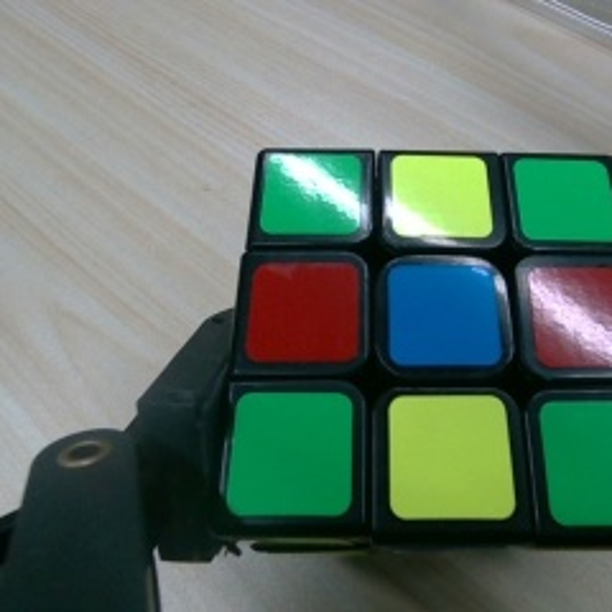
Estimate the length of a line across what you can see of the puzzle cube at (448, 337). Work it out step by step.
Actual span ≈ 4.8 cm
Edges: (448, 154), (448, 544)
Apparent span = 544 − 154 = 390 px
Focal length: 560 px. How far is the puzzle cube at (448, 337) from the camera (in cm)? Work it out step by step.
Depth = focal length × actual span / apparent span = 560 × 4.8 / 390 = 6.9 cm
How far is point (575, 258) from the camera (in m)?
0.068
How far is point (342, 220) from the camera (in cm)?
7.1
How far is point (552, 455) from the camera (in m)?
0.058
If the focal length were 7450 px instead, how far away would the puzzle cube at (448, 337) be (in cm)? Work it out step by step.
Depth = focal length × actual span / apparent span = 7450 × 4.8 / 390 = 91.7 cm
